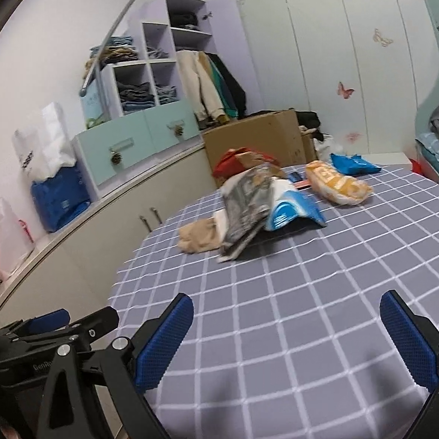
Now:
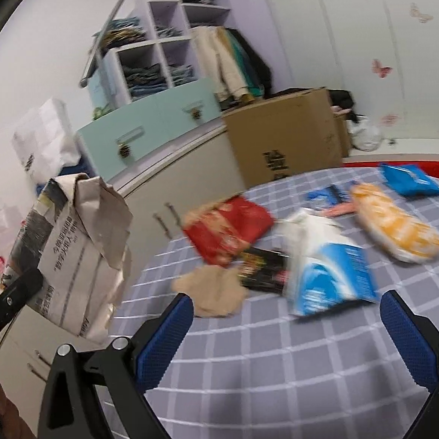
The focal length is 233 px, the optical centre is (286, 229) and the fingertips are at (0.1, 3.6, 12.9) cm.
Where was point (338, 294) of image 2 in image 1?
[296, 213]
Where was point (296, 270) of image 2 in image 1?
[269, 210]
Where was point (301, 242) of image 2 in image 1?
[271, 194]
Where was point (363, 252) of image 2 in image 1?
[315, 201]
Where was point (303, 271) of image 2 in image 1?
[273, 210]
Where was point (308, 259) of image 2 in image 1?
[276, 201]
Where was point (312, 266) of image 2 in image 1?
[279, 205]
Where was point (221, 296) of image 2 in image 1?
[215, 237]
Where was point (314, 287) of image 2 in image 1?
[280, 214]
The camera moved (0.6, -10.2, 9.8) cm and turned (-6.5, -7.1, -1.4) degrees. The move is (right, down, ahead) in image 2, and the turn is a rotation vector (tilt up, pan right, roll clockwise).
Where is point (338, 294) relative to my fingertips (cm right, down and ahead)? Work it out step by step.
Match in image 1: (296, 213)
Lens distortion: small
With the camera's turn undone = (296, 213) rotated by (6.5, 7.1, 1.4) degrees = (326, 186)
Disparity in y = 186 - 294 = -108 px
Pixels from centre = 186 - 229 = -43 px
Depth = (focal length * move down - pixels from centre * move ahead) / disparity = (233 * (-10.2) - (-43) * 9.8) / (-108) = (-2376.6 - (-421.4)) / (-108) = -1955.2 / (-108) = 18.1 cm
Right of the camera ≈ 4.3 cm
Down from the camera ≈ 5.4 cm
Offset = (right, down, depth) - fingertips = (4.3, 5.4, 18.1) - (0.1, 3.6, 12.9) = (4.2, 1.8, 5.2) cm
Between the fingers? no
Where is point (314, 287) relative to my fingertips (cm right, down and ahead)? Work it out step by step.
Match in image 1: (280, 214)
Lens distortion: small
With the camera's turn undone = (280, 214) rotated by (6.5, 7.1, 1.4) degrees = (310, 187)
Disparity in y = 187 - 287 = -100 px
Pixels from centre = 187 - 229 = -42 px
Depth = (focal length * move down - pixels from centre * move ahead) / disparity = (233 * (-10.2) - (-42) * 9.8) / (-100) = (-2376.6 - (-411.6)) / (-100) = -1965 / (-100) = 19.6 cm
Right of the camera ≈ 2.5 cm
Down from the camera ≈ 5.1 cm
Offset = (right, down, depth) - fingertips = (2.5, 5.1, 19.6) - (0.1, 3.6, 12.9) = (2.4, 1.5, 6.7) cm
Between the fingers? no
